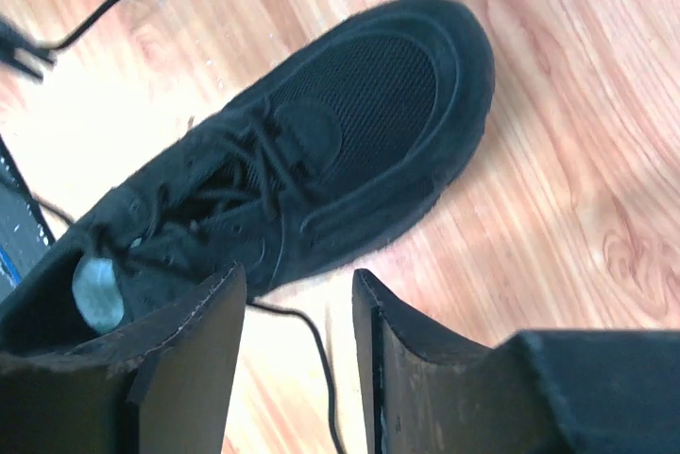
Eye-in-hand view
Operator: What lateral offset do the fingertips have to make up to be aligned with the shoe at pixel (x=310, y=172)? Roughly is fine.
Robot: right: 5 mm
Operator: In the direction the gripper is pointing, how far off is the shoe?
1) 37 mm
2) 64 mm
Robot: 1
